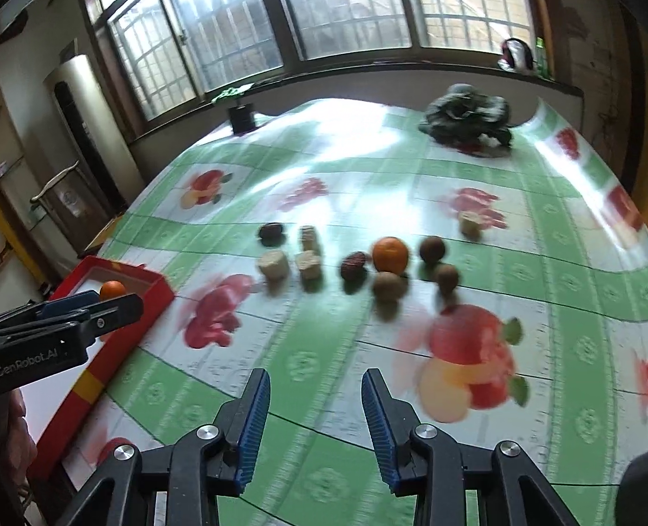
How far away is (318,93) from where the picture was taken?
1.211 m

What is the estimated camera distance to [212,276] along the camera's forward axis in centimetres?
28.4

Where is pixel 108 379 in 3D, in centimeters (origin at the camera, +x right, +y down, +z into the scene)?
(-20.2, 10.1, 19.7)

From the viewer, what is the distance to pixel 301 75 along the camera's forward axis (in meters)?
1.181

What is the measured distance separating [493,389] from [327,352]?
114 mm

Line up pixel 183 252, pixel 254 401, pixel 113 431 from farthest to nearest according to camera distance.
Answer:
pixel 183 252
pixel 113 431
pixel 254 401

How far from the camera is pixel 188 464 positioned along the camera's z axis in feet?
0.176

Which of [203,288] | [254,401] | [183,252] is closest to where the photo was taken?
[254,401]

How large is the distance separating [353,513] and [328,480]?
0.081 feet

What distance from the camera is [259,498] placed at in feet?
0.390

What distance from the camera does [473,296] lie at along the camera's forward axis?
199mm

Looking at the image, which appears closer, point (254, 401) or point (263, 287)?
point (254, 401)

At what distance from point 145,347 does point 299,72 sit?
1.503 metres

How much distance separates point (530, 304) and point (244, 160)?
46.0 cm

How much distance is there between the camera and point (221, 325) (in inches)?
8.97

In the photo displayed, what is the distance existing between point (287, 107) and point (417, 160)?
3.765 feet

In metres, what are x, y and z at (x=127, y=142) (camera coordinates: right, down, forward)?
(-1.422, -0.964, 1.646)

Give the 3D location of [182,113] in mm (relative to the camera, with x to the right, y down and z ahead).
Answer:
(-913, -1040, 1571)

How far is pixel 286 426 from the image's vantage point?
15.2cm

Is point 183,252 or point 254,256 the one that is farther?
point 183,252

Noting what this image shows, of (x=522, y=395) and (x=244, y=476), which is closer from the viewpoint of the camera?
(x=244, y=476)

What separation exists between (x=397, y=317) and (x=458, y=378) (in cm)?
6.3

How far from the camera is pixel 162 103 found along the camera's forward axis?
5.489 ft
